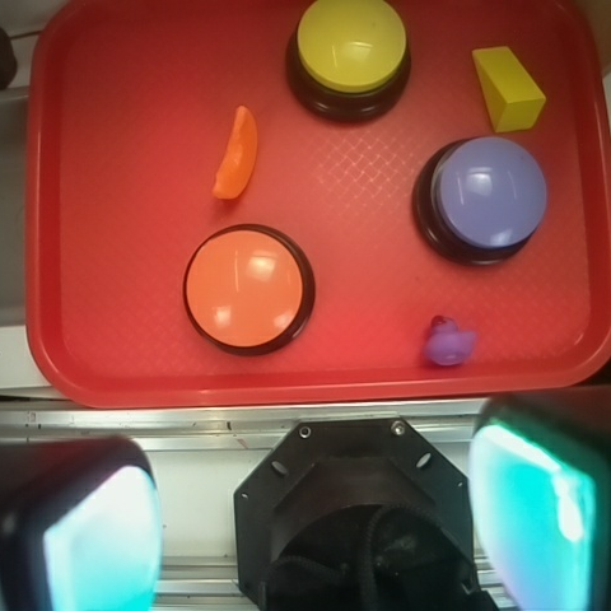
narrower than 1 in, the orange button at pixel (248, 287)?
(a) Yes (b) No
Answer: (b)
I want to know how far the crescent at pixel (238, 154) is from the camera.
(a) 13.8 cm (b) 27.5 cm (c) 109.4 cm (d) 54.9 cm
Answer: (b)
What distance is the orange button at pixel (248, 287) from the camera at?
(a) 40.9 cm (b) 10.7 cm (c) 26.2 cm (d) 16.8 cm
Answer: (c)
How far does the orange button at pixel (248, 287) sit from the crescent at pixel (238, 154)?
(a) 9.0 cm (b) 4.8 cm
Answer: (a)
